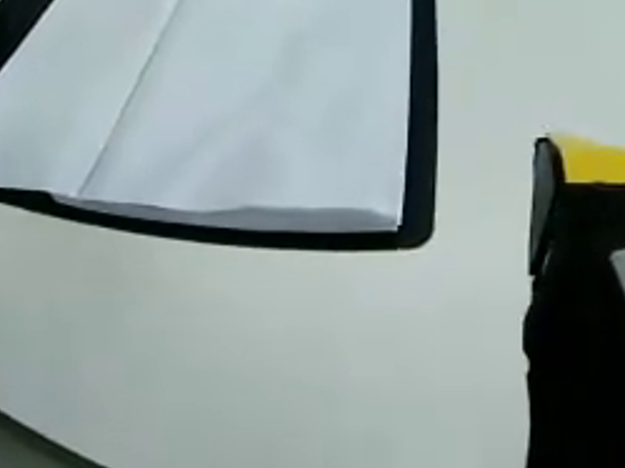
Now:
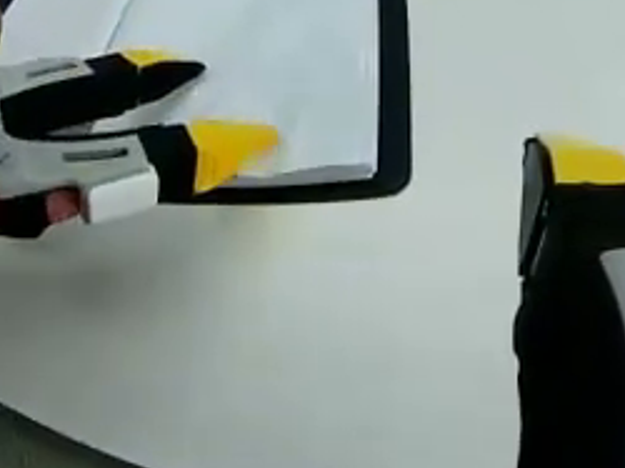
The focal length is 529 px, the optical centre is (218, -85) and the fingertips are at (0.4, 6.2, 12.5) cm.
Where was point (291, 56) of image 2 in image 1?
[321, 102]
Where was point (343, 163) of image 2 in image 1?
[369, 209]
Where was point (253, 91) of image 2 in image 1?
[283, 134]
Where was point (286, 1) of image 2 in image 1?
[319, 46]
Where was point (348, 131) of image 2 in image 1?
[374, 179]
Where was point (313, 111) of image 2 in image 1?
[341, 156]
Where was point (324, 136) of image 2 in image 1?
[351, 180]
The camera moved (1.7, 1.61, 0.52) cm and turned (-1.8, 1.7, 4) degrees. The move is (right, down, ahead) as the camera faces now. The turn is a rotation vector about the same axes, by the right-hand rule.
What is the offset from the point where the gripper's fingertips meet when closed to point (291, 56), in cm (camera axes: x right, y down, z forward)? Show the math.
In image 1: (321, 102)
Lens distortion: too large to triangulate
Estimated depth ≈ 27.6 cm
Right of the camera ≈ 3.9 cm
Down from the camera ≈ 7.6 cm
From the fingertips = (right, down, depth) - fingertips = (3.9, 7.6, 27.6) - (0.4, 6.2, 12.5) = (3.5, 1.4, 15.1) cm
Would the fingertips close on that exact spot? no
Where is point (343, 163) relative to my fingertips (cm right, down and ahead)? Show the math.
In image 1: (369, 209)
Lens distortion: too large to triangulate
Estimated depth ≈ 20.7 cm
Right of the camera ≈ 5.4 cm
Down from the camera ≈ 10.8 cm
From the fingertips = (right, down, depth) - fingertips = (5.4, 10.8, 20.7) - (0.4, 6.2, 12.5) = (5.0, 4.6, 8.2) cm
Would the fingertips close on that exact spot? no
